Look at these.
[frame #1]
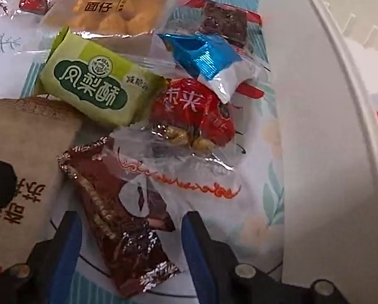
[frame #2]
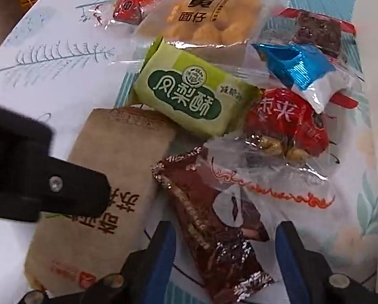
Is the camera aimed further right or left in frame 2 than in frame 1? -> left
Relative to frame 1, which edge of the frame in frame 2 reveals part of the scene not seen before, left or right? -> left
